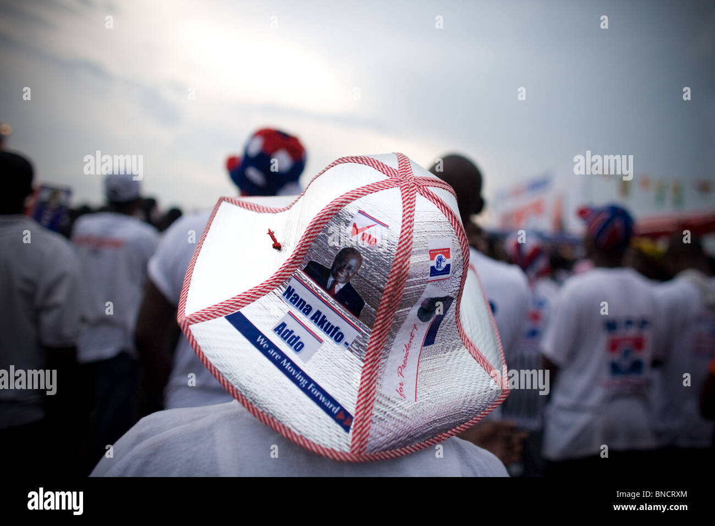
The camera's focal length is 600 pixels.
Input: Roughly how long would you say the campaign sticker on hat seen at (291,369) is in m?
Output: 0.188 metres.
Input: Let me know the depth of the woven white hat seen at (347,311). Answer in m.
Output: 0.696 metres.
Input: For my lab report, what is the width of the woven white hat seen at (347,311) in m?
Output: 0.350 metres.
Input: Please work out how wide the red and blue knit hat seen at (269,164) is. Answer in m.
Output: 0.178 metres.
Input: Where along the depth axis is the campaign sticker on hat seen at (291,369), counting from the camera in m?
Output: 0.689 metres.
